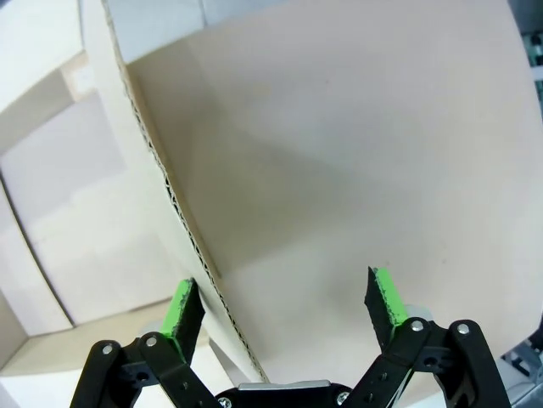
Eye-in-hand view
range delta point (37, 372) minus point (112, 357) (mm) = 157
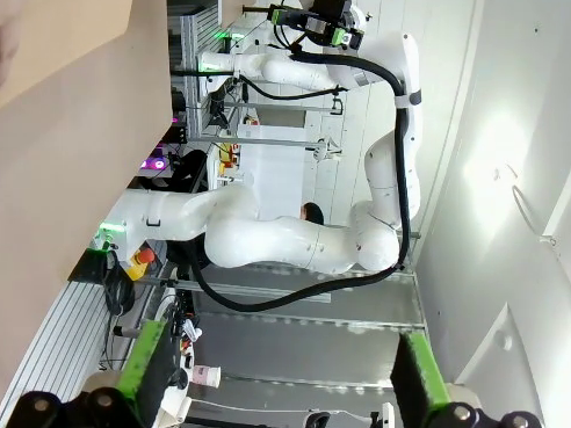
range delta point (416, 313) minus point (190, 220) (mm) = 2403
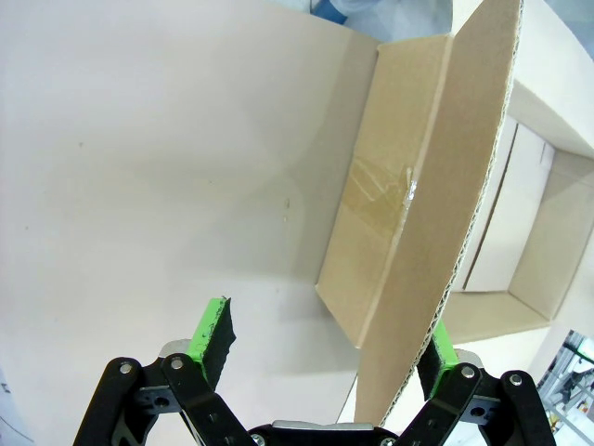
range delta point (302, 258) minus point (454, 414) (mm) = 260
